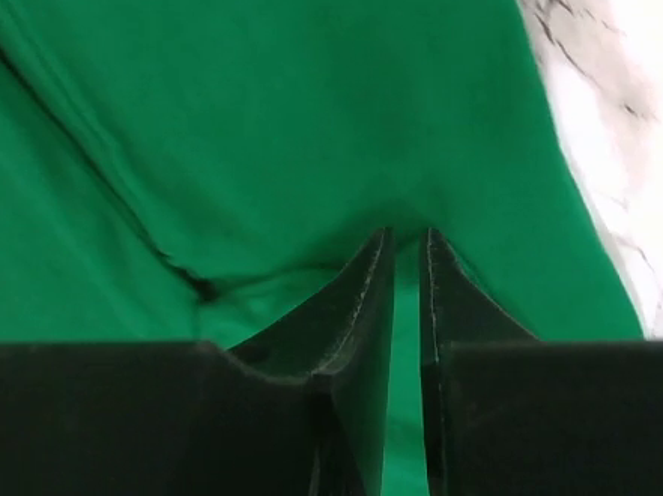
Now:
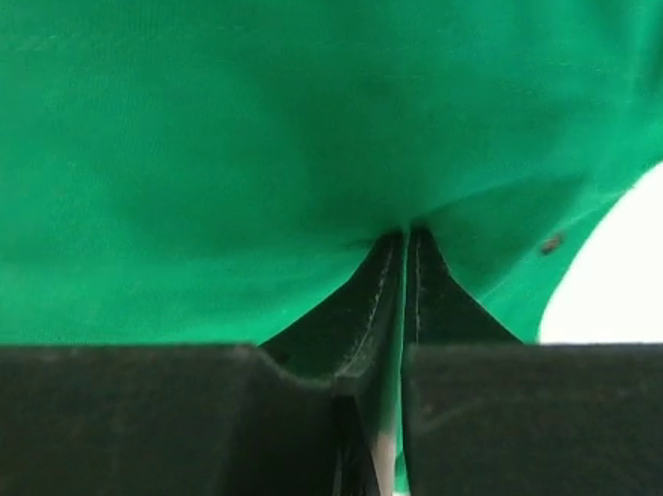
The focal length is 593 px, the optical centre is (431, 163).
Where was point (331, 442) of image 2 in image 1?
on the gripper
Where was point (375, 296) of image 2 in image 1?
on the gripper
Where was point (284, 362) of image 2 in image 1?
on the gripper
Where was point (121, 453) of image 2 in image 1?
on the gripper
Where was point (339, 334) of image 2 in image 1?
on the gripper
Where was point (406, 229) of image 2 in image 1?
moved
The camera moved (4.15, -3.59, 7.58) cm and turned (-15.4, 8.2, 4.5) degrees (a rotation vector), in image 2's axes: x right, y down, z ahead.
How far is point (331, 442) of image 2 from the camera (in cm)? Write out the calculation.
Same point in image 1: it moves with the camera, so can't triangulate
Estimated depth ≈ 5.3 cm
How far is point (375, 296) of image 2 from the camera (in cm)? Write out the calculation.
Same point in image 1: it moves with the camera, so can't triangulate
Estimated depth ≈ 9.9 cm
